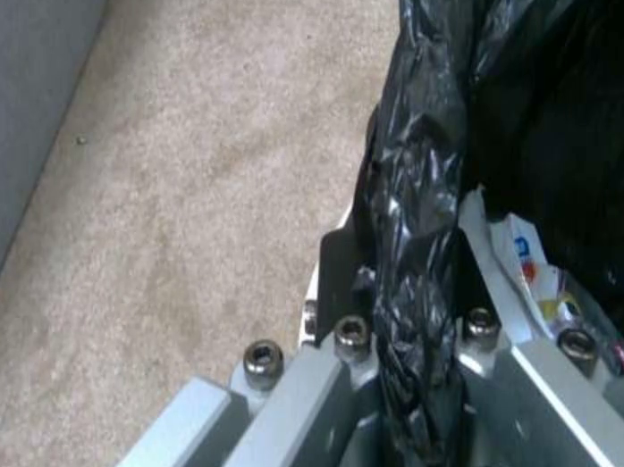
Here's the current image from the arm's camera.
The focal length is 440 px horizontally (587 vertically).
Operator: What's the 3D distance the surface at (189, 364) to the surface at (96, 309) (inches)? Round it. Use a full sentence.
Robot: The distance separating the surface at (189, 364) and the surface at (96, 309) is roughly 5 inches.
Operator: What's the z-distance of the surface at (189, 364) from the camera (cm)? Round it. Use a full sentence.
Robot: From the lens, the surface at (189, 364) is about 40 centimeters away.
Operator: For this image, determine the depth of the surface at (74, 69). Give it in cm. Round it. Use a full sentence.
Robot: The distance between the lens and the surface at (74, 69) is 59 centimeters.
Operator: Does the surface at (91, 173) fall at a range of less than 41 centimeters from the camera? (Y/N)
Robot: N
